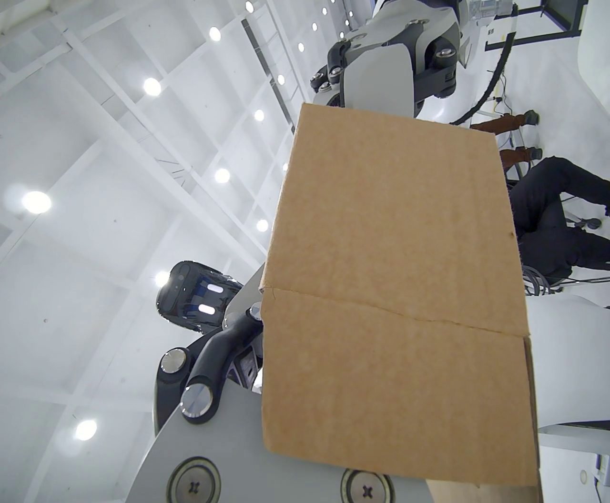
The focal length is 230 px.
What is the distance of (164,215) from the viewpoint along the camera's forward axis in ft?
14.549

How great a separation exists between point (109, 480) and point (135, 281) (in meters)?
3.903

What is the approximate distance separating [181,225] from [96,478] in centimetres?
498.7

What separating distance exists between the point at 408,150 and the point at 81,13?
522.3cm

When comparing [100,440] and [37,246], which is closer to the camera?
[37,246]

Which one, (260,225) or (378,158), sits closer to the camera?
(378,158)

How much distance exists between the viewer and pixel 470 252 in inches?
2.59

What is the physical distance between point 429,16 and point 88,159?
4.822 m

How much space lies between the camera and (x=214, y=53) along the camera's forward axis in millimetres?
4642

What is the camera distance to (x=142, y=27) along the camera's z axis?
3.552 metres

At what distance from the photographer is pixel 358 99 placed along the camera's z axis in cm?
10.3

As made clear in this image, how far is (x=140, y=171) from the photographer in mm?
3941

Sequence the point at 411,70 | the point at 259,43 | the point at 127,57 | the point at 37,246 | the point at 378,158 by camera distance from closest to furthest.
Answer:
1. the point at 378,158
2. the point at 411,70
3. the point at 37,246
4. the point at 127,57
5. the point at 259,43

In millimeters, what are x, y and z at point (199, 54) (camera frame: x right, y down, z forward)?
(-1791, -3774, 4403)

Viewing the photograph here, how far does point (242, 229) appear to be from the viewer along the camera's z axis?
5.537 meters

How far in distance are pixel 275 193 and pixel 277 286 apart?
663.9 centimetres

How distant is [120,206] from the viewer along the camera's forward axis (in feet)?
12.801

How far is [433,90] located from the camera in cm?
11.1

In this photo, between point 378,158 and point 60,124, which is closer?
point 378,158

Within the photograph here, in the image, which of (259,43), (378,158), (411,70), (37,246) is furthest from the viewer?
(259,43)

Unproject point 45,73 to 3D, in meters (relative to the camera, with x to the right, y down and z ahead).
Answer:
(-3.265, -2.277, 2.750)

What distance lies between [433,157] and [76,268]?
4.899m

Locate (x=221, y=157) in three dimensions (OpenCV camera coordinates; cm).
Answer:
(-155.1, -190.8, 513.4)
